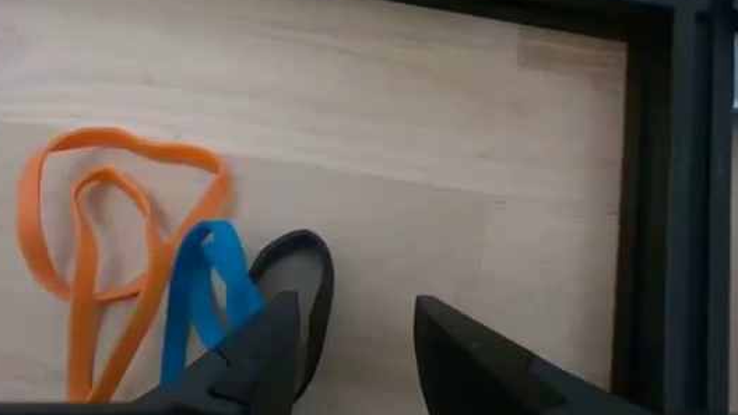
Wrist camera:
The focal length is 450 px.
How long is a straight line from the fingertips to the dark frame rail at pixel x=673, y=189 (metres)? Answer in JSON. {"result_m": 0.107}
